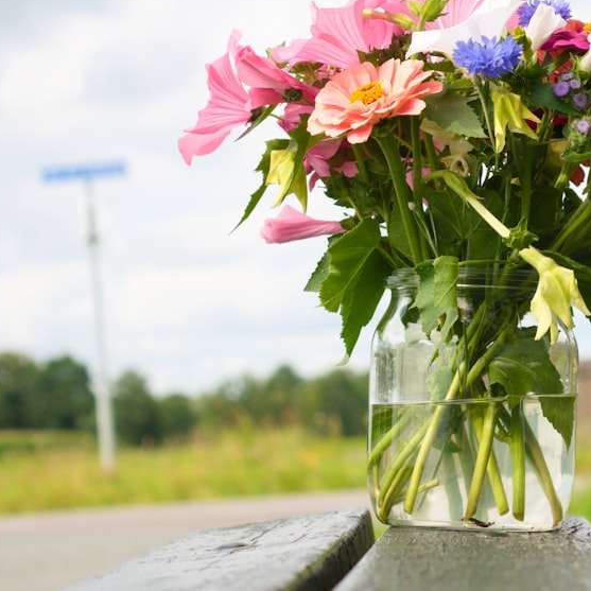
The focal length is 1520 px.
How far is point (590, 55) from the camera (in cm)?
77.9
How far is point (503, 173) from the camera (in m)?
0.79
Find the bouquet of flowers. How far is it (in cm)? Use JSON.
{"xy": [463, 169], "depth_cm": 80.9}
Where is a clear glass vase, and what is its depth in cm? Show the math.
Location: (471, 409)
Endpoints: (465, 268), (477, 527)
Span in pixels = sqrt((477 - 465)^2 + (527 - 268)^2) = 259 px
True span ≈ 13.3 cm
Distance from the camera = focal length * true span / span in pixels = 1520 * 13.3 / 259 = 78.1 cm
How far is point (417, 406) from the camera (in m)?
0.79
